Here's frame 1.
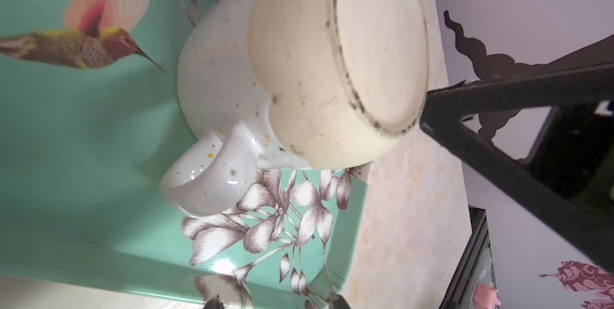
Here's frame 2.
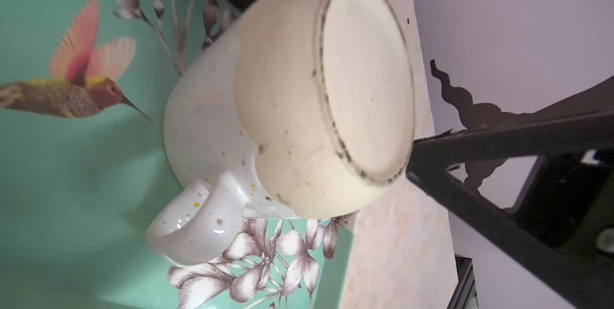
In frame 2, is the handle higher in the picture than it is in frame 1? no
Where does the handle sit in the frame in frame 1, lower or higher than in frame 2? higher
